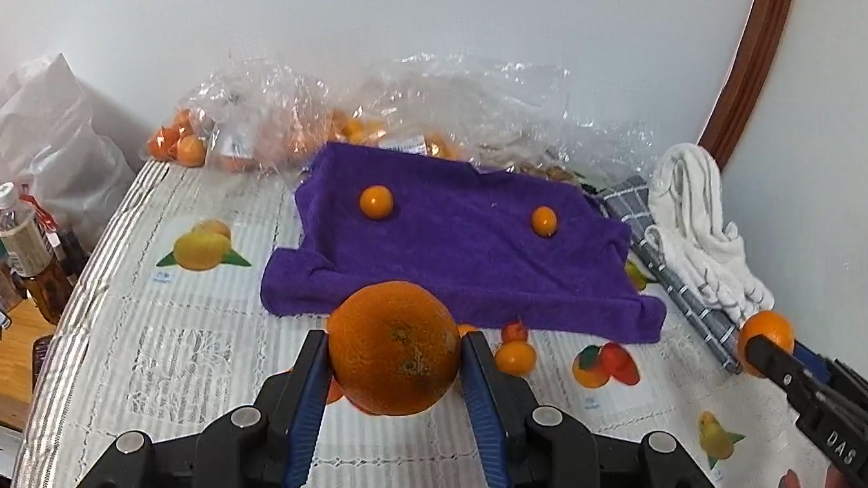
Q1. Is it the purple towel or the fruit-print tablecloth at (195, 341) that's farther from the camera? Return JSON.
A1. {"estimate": "purple towel"}

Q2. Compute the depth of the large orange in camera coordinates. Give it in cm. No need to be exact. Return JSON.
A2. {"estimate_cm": 10}

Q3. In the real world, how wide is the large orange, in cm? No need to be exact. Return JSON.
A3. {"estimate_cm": 4}

